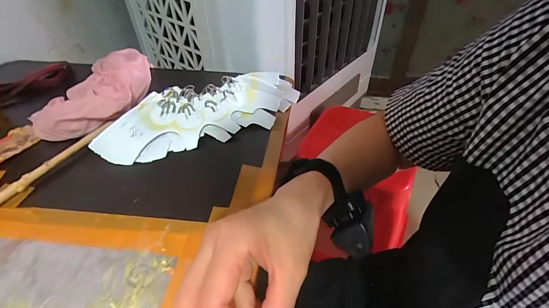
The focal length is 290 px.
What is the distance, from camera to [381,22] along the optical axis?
3.571 feet

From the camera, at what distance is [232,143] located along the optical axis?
0.402 m

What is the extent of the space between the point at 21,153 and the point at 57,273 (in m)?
0.208

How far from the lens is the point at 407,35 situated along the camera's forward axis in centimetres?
131.8

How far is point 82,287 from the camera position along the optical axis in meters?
0.256

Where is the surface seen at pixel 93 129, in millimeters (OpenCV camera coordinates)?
(-248, -33, 399)

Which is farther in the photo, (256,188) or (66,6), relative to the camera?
(66,6)

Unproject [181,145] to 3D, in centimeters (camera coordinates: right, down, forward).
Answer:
(-12.4, -1.1, 38.8)

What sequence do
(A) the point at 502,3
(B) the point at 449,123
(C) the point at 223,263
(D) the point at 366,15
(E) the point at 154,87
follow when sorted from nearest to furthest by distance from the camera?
1. (C) the point at 223,263
2. (B) the point at 449,123
3. (E) the point at 154,87
4. (D) the point at 366,15
5. (A) the point at 502,3

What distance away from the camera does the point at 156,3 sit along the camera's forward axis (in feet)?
2.059

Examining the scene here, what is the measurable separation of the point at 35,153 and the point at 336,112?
66.2 centimetres

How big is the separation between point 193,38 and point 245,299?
56.3 cm

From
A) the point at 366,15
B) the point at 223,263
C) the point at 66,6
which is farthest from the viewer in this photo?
the point at 366,15

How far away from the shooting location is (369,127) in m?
0.349

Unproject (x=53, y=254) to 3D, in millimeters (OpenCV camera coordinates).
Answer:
(-211, 96, 279)

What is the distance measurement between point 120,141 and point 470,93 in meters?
0.381

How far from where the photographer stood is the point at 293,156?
2.900 ft

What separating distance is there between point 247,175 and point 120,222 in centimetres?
14.6

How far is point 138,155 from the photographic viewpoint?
369 millimetres

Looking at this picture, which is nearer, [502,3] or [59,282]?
[59,282]

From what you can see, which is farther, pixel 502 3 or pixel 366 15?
pixel 502 3

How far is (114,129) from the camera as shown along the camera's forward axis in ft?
1.213

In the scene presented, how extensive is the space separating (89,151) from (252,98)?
221 mm
